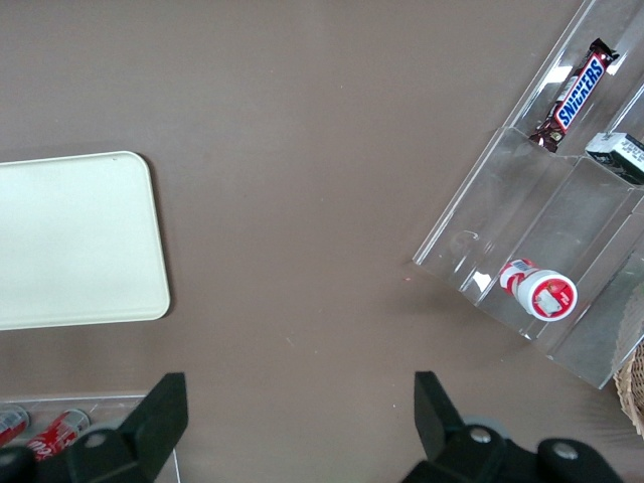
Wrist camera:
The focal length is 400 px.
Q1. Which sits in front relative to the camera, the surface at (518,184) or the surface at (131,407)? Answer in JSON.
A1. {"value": "surface at (518,184)"}

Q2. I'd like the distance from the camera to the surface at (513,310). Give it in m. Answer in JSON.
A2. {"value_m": 0.58}

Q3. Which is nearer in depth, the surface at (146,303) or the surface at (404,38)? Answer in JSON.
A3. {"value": "surface at (404,38)"}

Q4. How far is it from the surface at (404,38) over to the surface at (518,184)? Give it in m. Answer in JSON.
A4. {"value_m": 0.25}

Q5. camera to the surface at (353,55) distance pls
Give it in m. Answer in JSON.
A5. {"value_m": 0.54}

